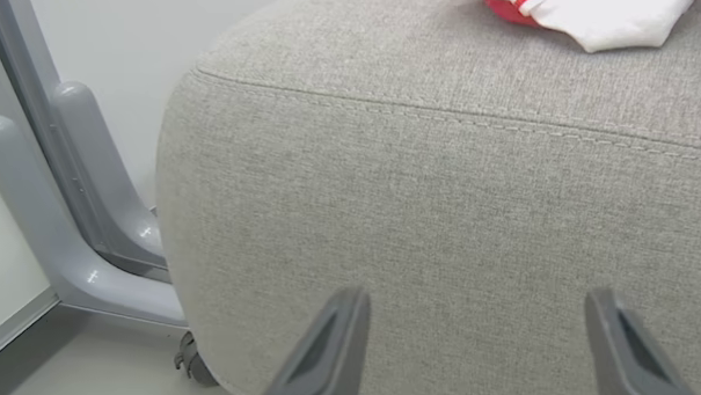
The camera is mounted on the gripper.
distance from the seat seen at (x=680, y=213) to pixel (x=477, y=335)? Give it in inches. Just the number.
4.4
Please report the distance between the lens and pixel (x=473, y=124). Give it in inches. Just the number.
9.9
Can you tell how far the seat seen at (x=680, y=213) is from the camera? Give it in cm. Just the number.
20.5
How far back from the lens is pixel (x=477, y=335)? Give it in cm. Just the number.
26.8
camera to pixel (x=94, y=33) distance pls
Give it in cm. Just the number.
63.1
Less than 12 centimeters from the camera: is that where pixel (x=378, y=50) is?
No
